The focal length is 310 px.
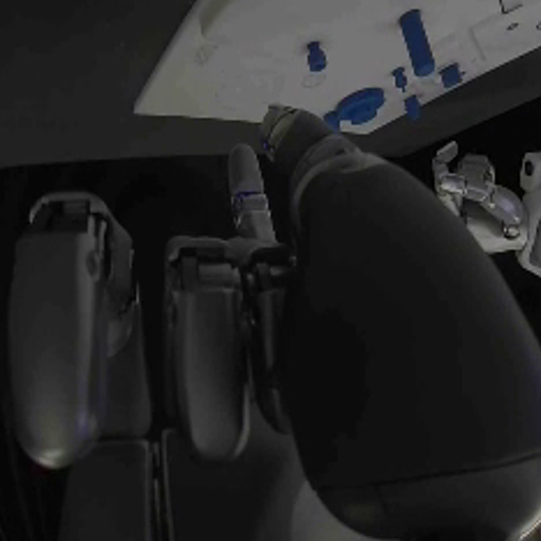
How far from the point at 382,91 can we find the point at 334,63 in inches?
5.27

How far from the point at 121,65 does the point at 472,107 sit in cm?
60.5

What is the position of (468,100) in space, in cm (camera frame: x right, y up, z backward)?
(34.8, 23.5, -43.6)

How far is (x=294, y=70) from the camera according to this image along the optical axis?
0.242 metres

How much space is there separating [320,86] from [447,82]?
0.530 ft

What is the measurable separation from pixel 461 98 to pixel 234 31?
0.446 m

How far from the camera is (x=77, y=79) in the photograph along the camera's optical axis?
18.4cm

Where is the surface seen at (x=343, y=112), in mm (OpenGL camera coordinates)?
(84, 149, -336)

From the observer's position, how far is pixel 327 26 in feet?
0.561

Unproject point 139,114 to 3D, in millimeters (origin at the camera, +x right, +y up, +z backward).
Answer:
(-122, 108, -255)

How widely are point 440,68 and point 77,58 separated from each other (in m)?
0.347

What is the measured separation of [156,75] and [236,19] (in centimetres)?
8.4

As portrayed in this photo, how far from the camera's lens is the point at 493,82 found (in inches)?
14.62

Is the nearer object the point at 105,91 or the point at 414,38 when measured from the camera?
the point at 414,38

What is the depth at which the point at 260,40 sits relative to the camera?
17.2cm

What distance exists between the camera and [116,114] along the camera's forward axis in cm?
24.3

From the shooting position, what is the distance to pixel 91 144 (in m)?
0.275

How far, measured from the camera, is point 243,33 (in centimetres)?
16.2

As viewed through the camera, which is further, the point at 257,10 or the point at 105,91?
the point at 105,91

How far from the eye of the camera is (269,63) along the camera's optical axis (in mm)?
224
